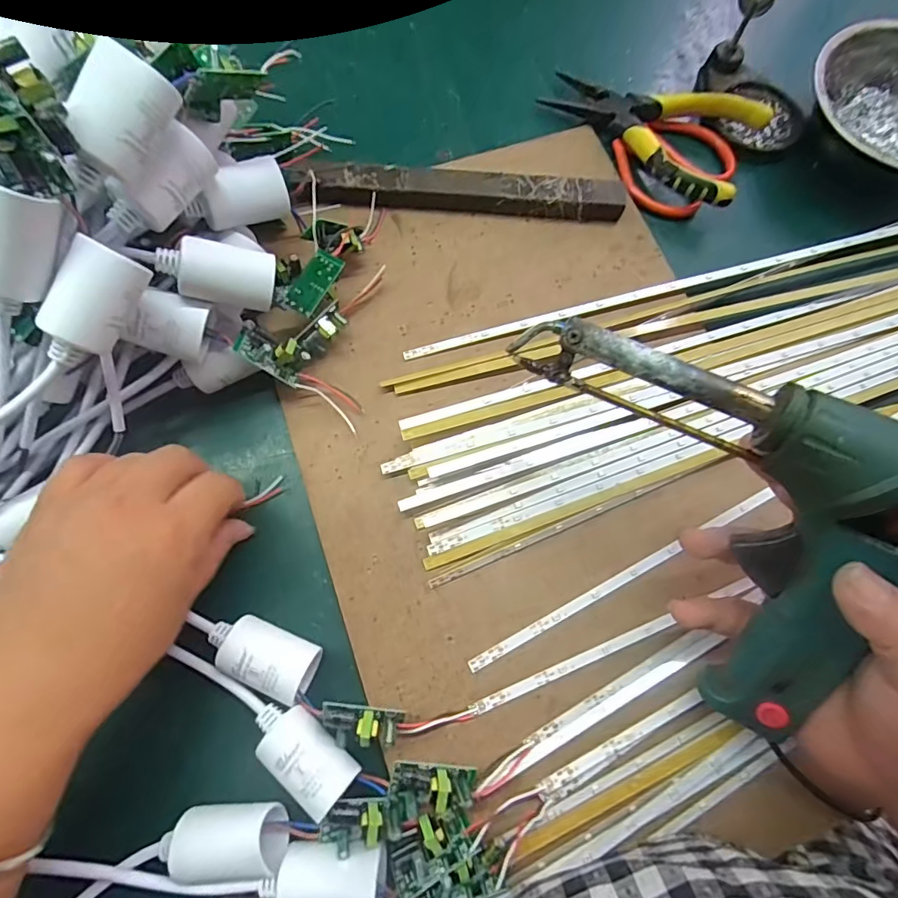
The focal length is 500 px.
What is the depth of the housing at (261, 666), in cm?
24.6
